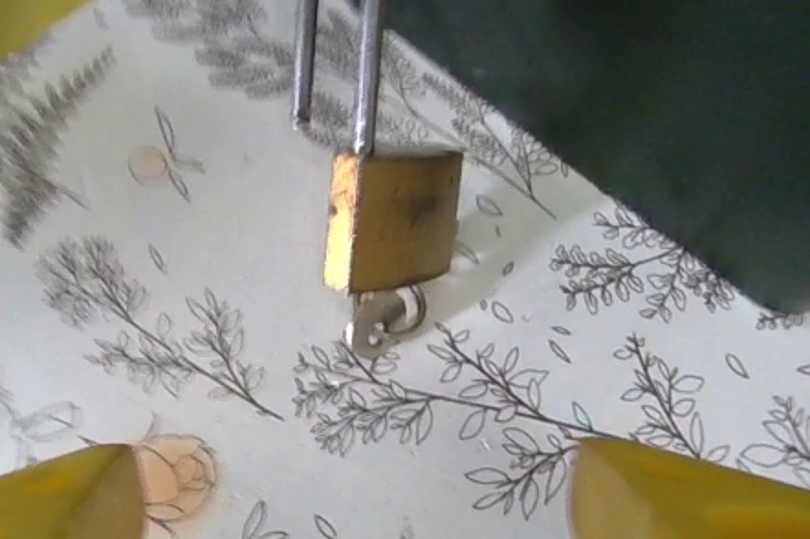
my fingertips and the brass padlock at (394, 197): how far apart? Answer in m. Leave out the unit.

0.054

